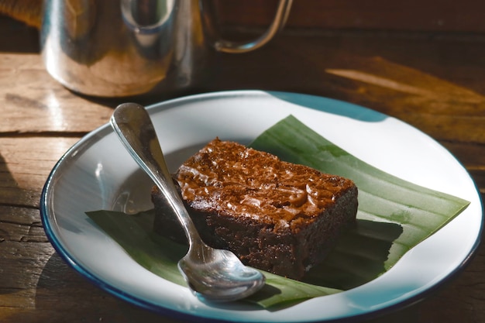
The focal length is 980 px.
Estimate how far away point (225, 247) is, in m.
0.433
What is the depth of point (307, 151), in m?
0.501
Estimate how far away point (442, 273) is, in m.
0.390
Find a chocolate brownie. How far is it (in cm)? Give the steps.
Position in the image: (262, 207)
Edge pixels: (155, 188), (353, 222)
Apparent size = √((353 - 155)² + (222 - 188)²) = 201 px
Physical size ≈ 8.8 cm
Distance from the camera = focal length × physical size / apparent size = 980 × 8.8 / 201 = 42.9 cm
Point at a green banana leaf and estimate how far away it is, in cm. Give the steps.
Position in the image: (353, 252)
Edge pixels: (115, 239), (468, 202)
Apparent size = √((468 - 115)² + (239 - 202)²) = 355 px
Physical size ≈ 15.9 cm
Distance from the camera = focal length × physical size / apparent size = 980 × 15.9 / 355 = 43.9 cm
